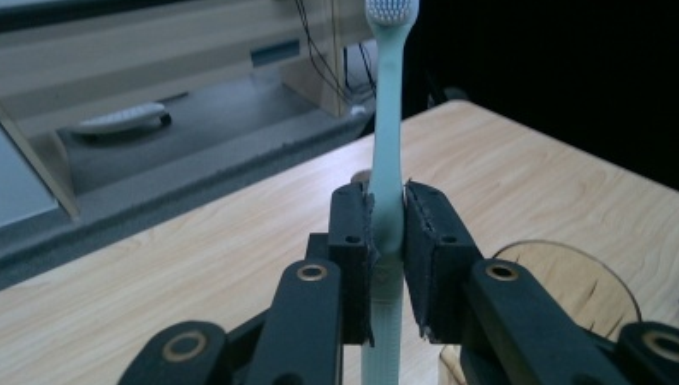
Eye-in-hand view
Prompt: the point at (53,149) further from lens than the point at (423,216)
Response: Yep

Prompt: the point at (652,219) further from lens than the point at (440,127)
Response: Nope

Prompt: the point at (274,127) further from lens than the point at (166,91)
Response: Yep

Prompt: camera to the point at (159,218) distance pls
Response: 4.5 feet

